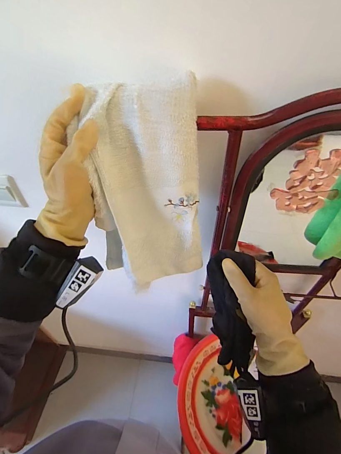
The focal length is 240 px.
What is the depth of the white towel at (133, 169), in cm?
32.0
